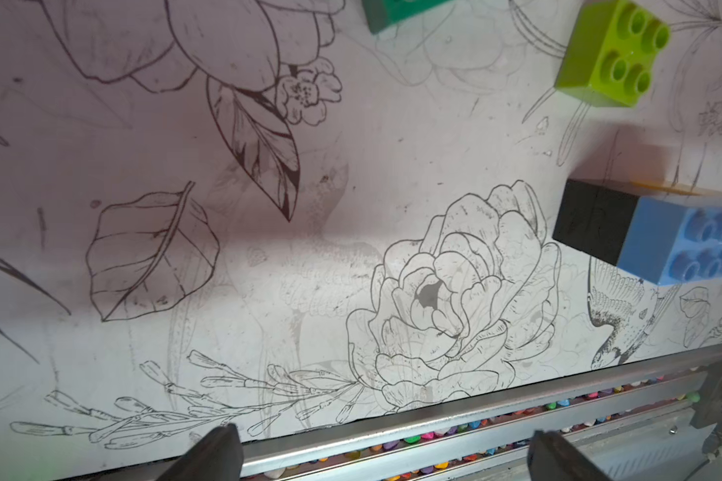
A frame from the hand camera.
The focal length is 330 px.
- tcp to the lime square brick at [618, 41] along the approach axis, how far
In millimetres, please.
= 97
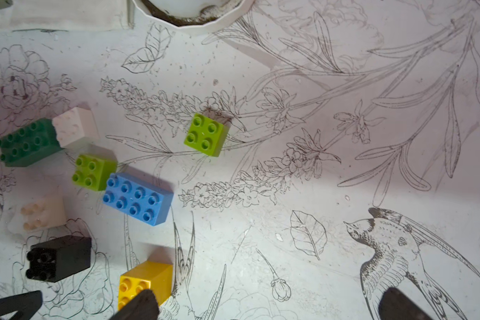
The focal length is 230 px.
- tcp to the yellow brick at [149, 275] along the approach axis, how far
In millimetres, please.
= 95
